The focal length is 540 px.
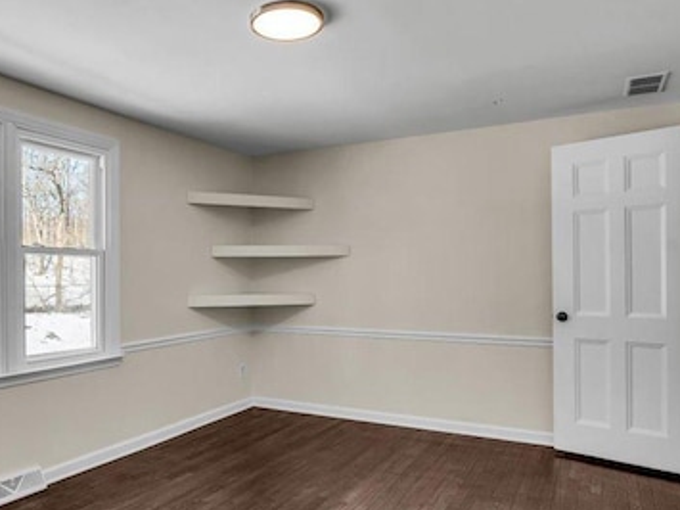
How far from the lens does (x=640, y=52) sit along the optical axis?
3.14m

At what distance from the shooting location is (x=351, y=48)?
2.89m

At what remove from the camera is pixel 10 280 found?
2882 millimetres

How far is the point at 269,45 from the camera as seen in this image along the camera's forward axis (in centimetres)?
279

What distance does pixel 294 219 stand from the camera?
16.5ft

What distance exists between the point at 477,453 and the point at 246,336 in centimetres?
229

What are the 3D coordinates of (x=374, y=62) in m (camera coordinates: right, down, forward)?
(0.16, -1.02, 3.08)

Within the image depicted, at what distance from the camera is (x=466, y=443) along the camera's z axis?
410 cm

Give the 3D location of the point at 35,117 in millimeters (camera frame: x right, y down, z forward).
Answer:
(-1828, -818, 3098)

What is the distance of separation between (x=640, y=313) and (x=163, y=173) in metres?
3.42

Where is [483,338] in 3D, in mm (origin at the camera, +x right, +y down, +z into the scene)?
(1070, 657, 4331)

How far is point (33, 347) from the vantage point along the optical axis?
3.08 meters

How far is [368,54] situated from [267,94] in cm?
81

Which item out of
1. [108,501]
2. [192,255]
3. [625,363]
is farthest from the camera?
[192,255]

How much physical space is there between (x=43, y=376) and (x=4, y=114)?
1544 millimetres

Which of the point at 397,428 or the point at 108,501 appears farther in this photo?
the point at 397,428

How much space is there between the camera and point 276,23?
248 cm

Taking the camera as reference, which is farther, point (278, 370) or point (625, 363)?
point (278, 370)

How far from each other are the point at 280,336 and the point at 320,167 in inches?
62.4

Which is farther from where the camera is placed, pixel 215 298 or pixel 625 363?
pixel 215 298

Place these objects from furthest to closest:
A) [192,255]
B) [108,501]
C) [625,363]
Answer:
[192,255] → [625,363] → [108,501]

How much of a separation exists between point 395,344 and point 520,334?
0.96 m

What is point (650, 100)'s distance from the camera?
3.96 meters
